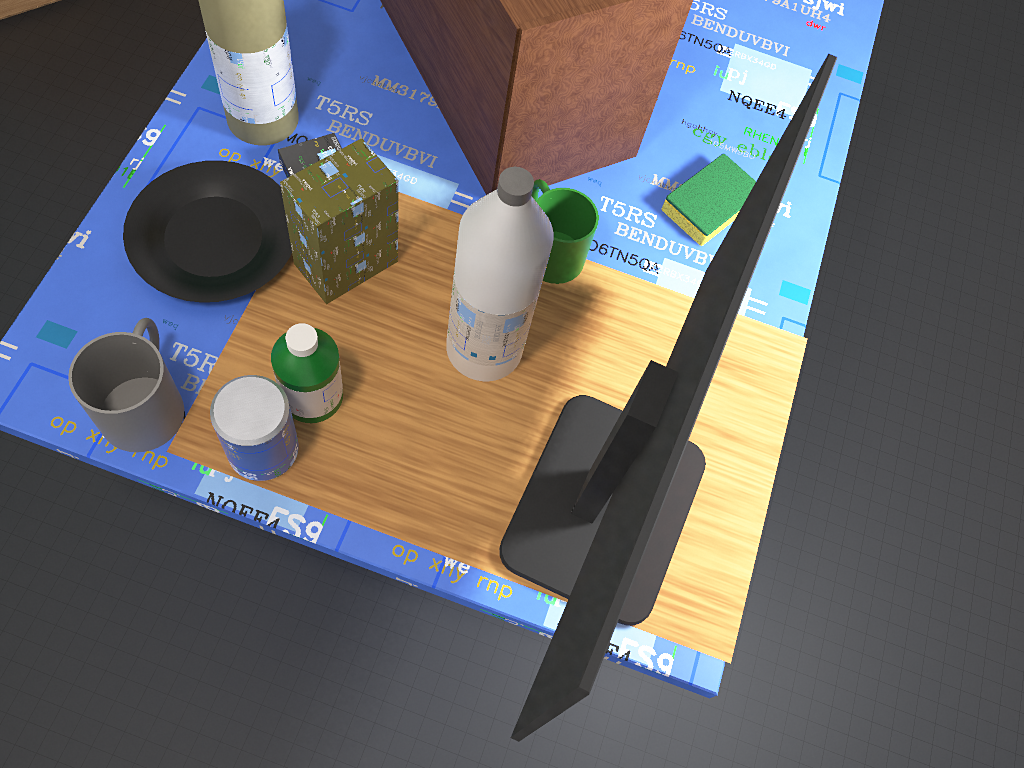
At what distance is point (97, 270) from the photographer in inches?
42.49

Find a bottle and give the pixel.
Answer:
(308, 372)

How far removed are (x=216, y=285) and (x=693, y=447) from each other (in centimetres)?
56.4

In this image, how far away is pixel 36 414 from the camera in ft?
3.29

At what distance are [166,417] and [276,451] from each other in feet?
0.41

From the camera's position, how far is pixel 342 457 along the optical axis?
40.13 inches

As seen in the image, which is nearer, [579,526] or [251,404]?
[251,404]

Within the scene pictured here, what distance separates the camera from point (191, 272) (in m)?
1.09

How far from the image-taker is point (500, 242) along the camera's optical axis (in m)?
0.85

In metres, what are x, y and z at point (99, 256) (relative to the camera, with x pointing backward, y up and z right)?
(-1.087, 0.145, -0.469)

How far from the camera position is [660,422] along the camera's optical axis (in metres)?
0.77

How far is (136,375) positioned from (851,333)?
1.55 metres

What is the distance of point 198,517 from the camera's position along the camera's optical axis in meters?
1.74

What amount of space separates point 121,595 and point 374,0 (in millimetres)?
1083

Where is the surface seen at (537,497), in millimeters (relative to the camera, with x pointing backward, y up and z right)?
(-1015, -120, 27)

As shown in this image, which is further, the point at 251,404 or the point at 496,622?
the point at 496,622

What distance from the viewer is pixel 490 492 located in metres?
1.02

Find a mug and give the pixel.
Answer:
(569, 225)

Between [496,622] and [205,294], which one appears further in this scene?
[496,622]
